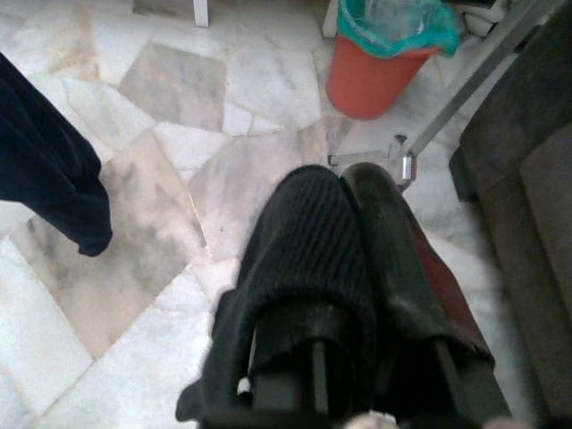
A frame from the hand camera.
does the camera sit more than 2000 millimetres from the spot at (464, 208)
No
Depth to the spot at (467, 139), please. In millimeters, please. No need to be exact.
870
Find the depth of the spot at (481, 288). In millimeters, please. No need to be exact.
825
